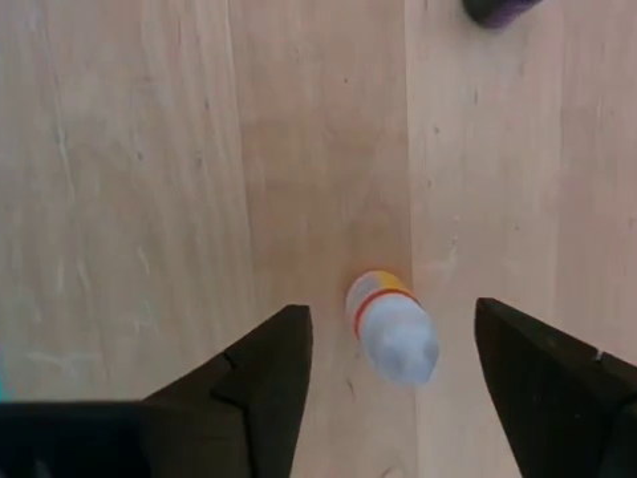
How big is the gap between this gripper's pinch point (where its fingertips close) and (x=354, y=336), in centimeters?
3.2

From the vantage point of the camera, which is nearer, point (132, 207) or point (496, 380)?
point (496, 380)

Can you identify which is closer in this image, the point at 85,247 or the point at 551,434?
the point at 551,434

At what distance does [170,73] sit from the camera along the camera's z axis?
0.121 m

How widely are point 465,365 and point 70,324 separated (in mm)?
124

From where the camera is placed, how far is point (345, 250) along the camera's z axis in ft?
0.431

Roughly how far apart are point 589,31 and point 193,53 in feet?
0.381

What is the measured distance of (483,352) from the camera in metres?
0.096

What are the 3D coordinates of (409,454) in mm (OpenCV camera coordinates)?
(32, 75, 146)

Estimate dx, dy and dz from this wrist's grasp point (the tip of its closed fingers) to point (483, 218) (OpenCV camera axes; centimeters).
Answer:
(3.2, -2.5, 2.3)

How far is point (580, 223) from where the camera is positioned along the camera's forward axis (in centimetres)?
13.3

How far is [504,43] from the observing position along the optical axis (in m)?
0.122

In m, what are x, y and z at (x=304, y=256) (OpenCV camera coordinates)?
(-0.004, 0.005, 0.131)

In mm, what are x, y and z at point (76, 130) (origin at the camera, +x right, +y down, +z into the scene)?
(-66, -30, 123)

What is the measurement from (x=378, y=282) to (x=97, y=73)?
96 millimetres

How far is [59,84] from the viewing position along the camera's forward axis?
0.397ft

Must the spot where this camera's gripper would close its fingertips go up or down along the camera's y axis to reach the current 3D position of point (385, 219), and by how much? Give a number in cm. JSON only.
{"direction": "up", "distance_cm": 2.5}

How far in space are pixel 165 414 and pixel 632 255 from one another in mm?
153

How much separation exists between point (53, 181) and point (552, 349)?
131mm

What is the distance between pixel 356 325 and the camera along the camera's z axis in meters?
0.120

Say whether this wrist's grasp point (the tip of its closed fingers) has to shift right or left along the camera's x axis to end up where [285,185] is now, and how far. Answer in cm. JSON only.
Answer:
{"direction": "left", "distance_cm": 2.9}

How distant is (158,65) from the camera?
0.396ft

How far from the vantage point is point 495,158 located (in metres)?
0.128

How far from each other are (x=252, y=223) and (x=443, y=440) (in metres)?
0.099
